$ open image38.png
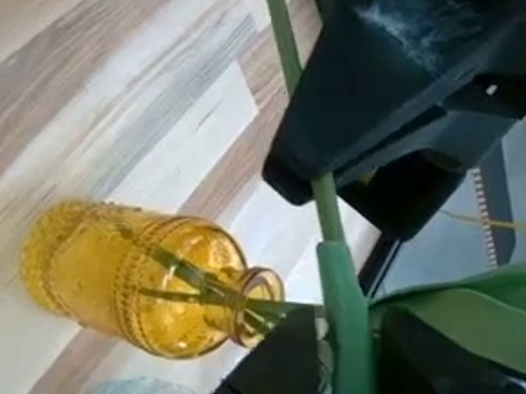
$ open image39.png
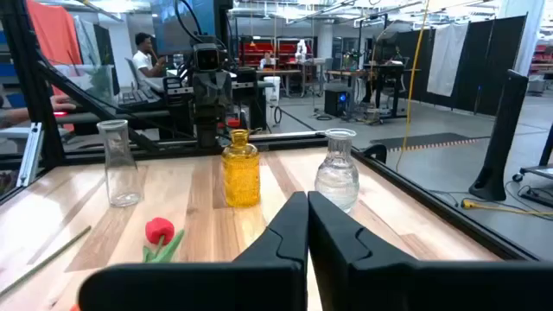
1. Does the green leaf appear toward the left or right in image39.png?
left
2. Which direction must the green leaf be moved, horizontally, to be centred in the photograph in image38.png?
left
